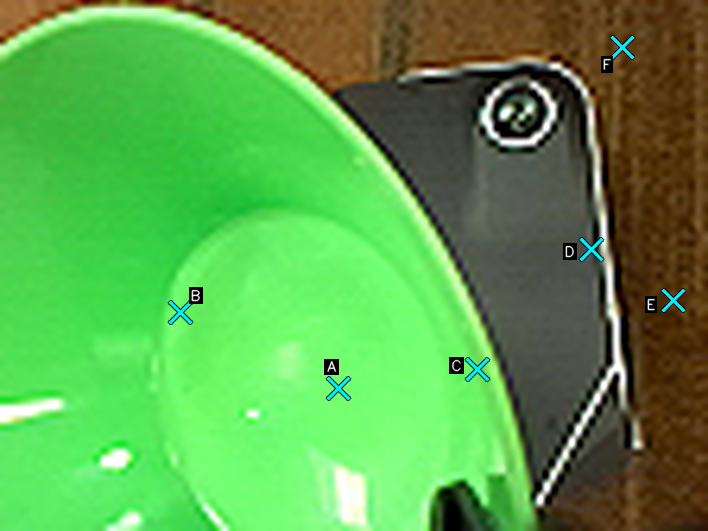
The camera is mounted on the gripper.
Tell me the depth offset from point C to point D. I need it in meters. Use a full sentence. How much farther point D is than point C from the camera: 0.329 m.
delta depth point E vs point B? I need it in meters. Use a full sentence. From the viewpoint, point E is farther than point B by approximately 0.448 m.
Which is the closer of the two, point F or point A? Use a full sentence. Of point F and point A, the camera is closer to point A.
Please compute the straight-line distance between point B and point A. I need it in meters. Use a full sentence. Between point B and point A, the distance is 0.059 m.
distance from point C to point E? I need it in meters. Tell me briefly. Straight-line distance, point C to point E: 0.623 m.
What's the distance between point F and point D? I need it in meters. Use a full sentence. The Euclidean distance from point F to point D measures 0.382 m.
